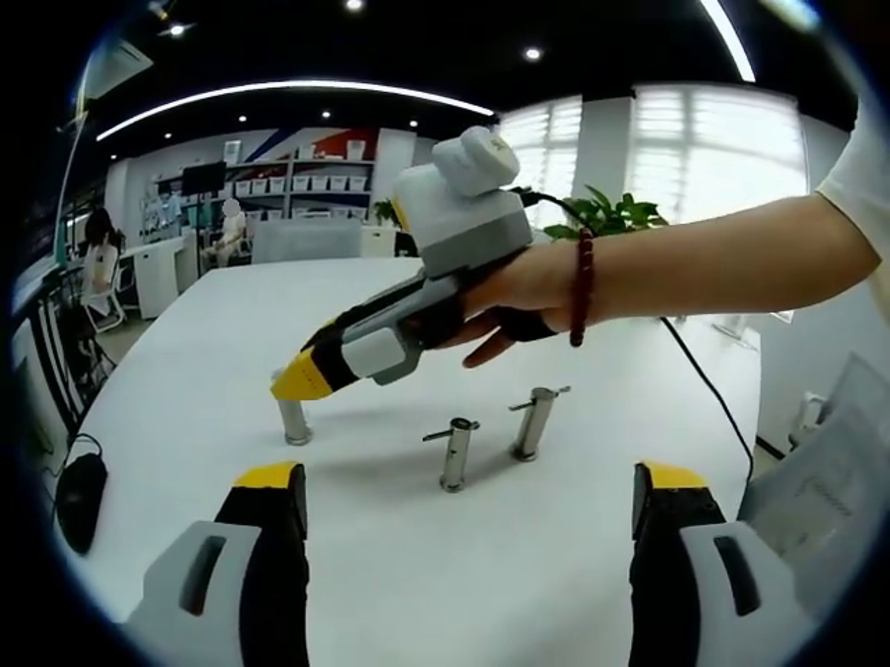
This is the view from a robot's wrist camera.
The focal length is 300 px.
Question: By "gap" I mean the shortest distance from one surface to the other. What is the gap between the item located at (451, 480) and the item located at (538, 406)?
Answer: about 4.9 centimeters

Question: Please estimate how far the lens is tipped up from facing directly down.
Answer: about 67 degrees

